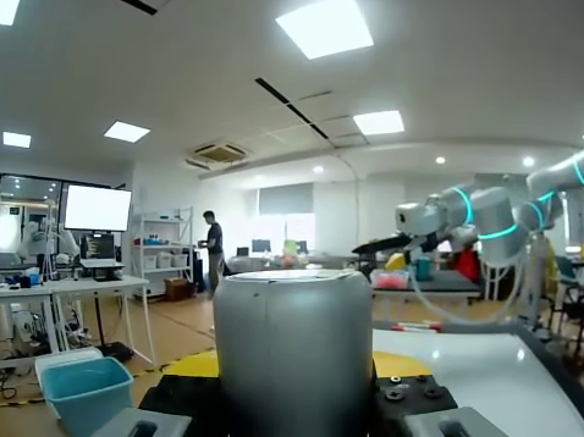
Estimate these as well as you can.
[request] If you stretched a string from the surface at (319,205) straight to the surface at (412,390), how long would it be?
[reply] 5.16 m
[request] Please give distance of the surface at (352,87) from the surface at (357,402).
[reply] 2.87 m
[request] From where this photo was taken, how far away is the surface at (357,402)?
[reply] 0.06 m
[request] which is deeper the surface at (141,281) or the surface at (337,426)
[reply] The surface at (141,281)
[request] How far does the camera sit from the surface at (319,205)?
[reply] 5.18 m
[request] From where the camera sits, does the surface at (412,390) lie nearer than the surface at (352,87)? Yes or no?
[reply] Yes
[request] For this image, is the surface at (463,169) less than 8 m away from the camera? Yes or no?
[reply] Yes
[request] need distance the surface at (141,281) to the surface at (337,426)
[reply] 2.03 m
